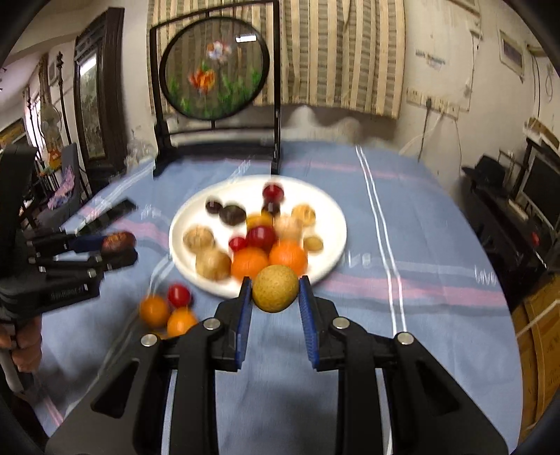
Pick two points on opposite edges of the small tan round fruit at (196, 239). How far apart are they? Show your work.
Physical span ~ 4.1 cm
Edges: (184, 245), (212, 232)
Span in the image = sqrt((212 - 184)**2 + (245 - 232)**2) = 31 px
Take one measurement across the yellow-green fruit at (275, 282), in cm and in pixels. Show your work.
Physical span ~ 2.5 cm
Edges: (275, 265), (275, 312)
Span in the image = 312 - 265 = 47 px
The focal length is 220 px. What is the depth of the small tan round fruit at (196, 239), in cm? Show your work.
Depth = focal length * physical span / span in the image = 220 * 4.1 / 31 = 29.1 cm
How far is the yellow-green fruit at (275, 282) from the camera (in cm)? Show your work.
Depth = focal length * physical span / span in the image = 220 * 2.5 / 47 = 11.7 cm
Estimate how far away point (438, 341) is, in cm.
16.7
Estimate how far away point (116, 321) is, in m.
0.199
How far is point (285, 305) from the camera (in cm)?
10.8
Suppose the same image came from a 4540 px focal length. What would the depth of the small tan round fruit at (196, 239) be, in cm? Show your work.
Depth = focal length * physical span / span in the image = 4540 * 4.1 / 31 = 600.5 cm
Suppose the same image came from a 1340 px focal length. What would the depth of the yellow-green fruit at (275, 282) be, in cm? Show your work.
Depth = focal length * physical span / span in the image = 1340 * 2.5 / 47 = 71.3 cm
